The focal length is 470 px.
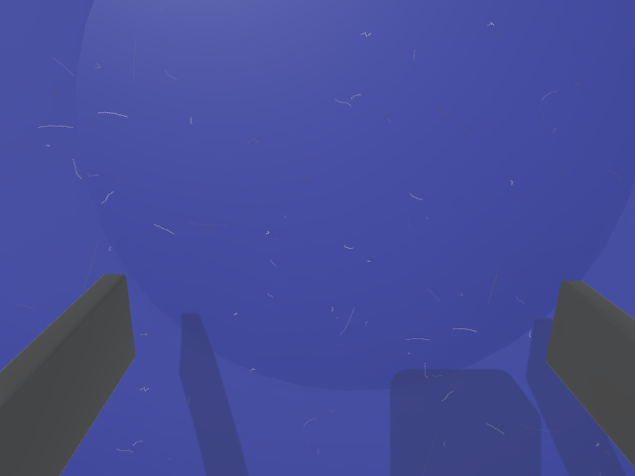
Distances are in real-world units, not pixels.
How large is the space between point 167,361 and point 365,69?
100mm

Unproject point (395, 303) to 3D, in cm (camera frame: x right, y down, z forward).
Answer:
(2.3, 2.0, 13.9)

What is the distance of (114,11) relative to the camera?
11.4 cm

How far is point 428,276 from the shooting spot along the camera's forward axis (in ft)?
0.449

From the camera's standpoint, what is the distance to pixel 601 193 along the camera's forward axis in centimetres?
13.1

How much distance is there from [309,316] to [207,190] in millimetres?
47

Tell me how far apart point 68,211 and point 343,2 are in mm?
90

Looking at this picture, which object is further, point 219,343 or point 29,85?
point 219,343

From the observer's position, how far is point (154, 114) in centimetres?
12.2

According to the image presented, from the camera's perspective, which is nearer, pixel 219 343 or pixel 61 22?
pixel 61 22

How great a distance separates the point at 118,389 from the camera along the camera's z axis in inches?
5.37

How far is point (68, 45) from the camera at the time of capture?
116 millimetres

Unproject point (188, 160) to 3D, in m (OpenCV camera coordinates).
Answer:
(-0.034, -0.021, 0.125)

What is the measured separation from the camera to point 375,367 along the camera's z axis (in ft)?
0.476

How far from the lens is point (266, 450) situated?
145 millimetres

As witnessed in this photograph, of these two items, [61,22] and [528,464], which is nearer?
[61,22]

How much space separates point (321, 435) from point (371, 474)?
0.065ft
